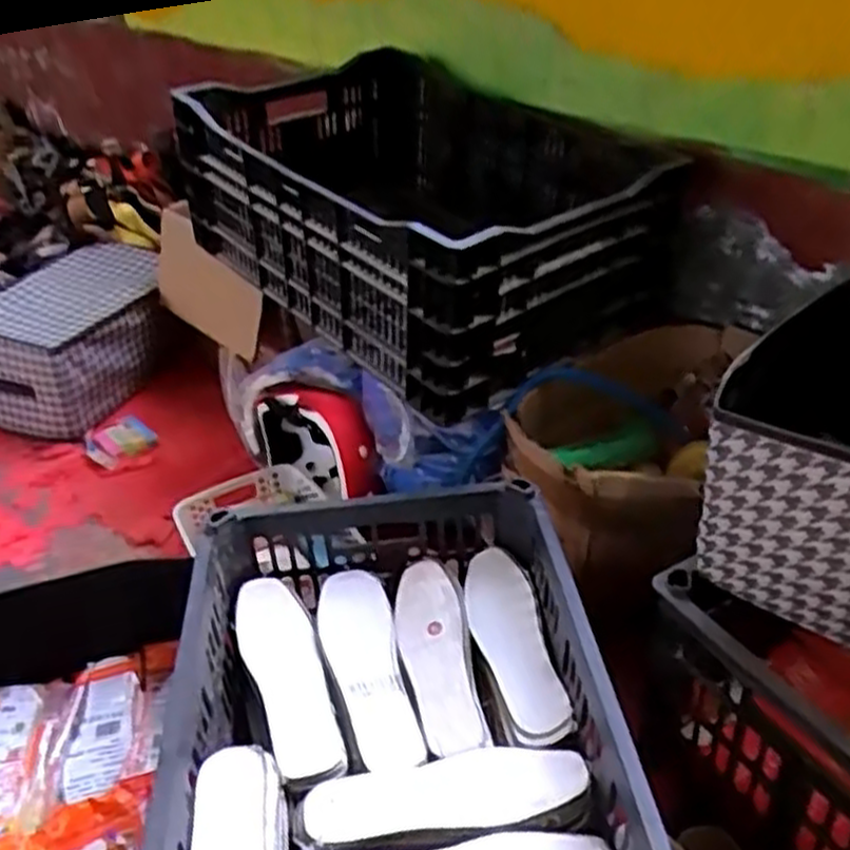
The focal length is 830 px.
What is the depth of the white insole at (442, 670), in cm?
78.4
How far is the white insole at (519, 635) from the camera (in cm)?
79.2
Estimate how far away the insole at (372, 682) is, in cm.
77.3
